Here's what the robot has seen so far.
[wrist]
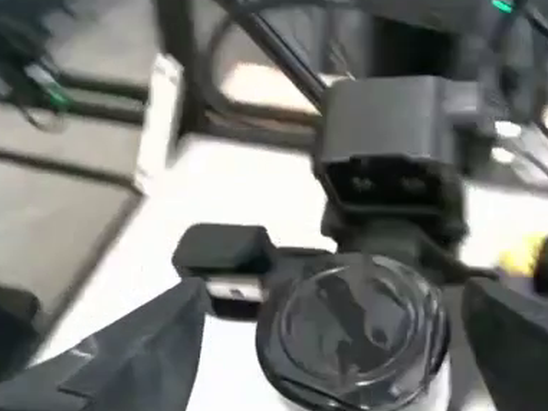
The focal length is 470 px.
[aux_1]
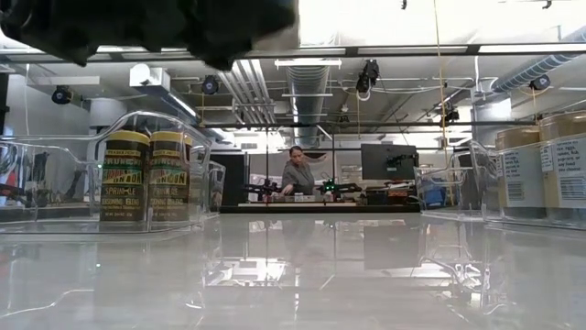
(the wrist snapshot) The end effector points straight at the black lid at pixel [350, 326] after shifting 0.2 cm to the right and 0.9 cm down.
